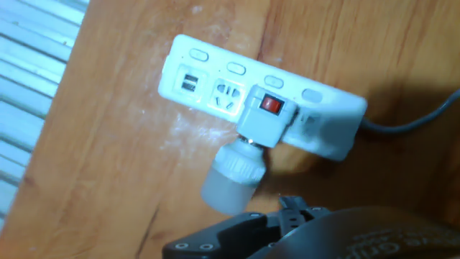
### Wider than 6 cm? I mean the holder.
no

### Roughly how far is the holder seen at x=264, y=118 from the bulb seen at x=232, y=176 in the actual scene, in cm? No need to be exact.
roughly 6 cm

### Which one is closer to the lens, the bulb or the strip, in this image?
the bulb

